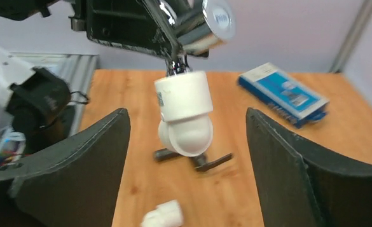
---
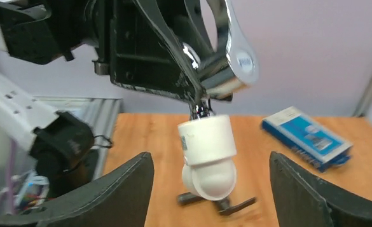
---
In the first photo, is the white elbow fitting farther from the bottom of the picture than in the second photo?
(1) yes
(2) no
1
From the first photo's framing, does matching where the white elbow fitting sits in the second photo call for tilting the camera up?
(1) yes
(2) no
1
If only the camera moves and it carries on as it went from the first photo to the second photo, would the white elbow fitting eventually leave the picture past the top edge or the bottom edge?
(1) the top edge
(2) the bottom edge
2
